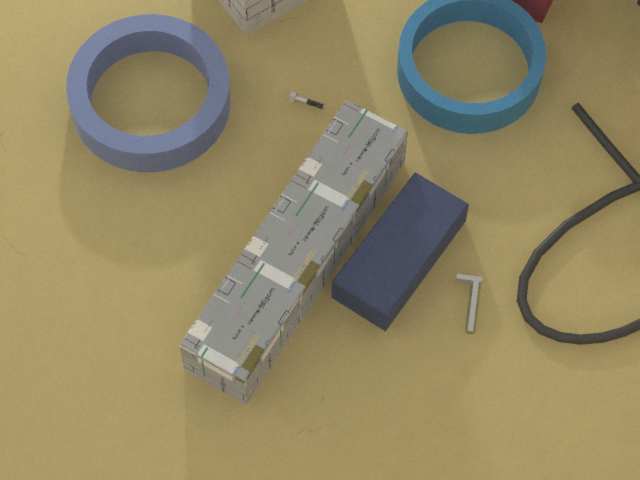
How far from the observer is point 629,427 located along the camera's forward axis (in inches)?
38.58

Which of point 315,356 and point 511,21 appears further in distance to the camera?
point 511,21

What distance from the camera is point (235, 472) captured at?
3.171 ft

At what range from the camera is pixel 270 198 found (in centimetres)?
104.4

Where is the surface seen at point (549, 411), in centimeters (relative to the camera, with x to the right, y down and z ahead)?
(13.3, 10.0, 98.4)

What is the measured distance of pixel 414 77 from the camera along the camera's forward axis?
1.055m

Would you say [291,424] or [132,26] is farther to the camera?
[132,26]

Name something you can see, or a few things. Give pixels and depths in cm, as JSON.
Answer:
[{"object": "bolt", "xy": [305, 100], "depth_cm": 106.9}]

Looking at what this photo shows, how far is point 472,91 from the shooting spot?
107.9cm

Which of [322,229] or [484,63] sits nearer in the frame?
[322,229]

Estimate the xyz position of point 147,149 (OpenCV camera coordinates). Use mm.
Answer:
(-105, -55, 1031)

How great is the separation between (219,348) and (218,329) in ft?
0.038

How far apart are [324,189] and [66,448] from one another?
8.36 inches

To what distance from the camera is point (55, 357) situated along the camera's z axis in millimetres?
997

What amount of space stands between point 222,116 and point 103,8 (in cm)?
12.2

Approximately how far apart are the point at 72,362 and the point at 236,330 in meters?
0.106

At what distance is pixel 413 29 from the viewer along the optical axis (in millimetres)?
1070

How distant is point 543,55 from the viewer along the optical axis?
1.062 m
